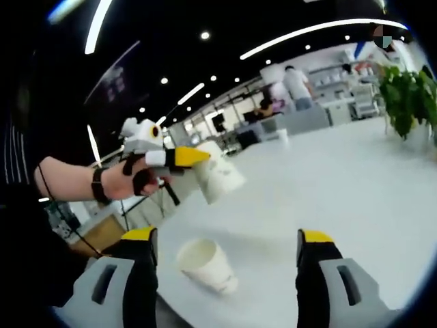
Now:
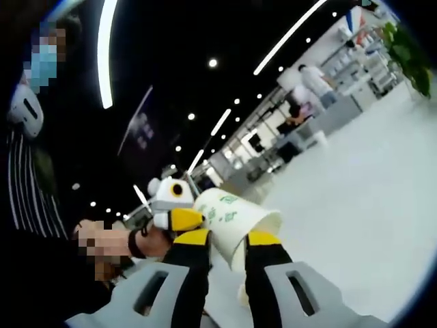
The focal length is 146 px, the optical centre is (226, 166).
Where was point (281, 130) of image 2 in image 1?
[247, 117]
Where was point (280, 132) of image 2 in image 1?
[246, 119]
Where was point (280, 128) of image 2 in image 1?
[247, 116]
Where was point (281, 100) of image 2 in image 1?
[257, 90]
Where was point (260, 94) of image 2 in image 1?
[238, 78]
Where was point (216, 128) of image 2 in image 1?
[184, 98]
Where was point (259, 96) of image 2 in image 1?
[237, 79]
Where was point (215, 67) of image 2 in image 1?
[206, 40]
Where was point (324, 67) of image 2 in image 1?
[311, 76]
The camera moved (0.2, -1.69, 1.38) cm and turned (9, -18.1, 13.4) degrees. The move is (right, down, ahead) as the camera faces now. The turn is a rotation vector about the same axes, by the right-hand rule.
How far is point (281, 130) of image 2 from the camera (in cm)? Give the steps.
Match in image 1: (247, 117)
Lens distortion: too large to triangulate
Depth by eye ≈ 479.6 cm
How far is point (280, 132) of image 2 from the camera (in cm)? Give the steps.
Match in image 1: (246, 119)
Lens distortion: too large to triangulate
Depth by eye ≈ 486.2 cm
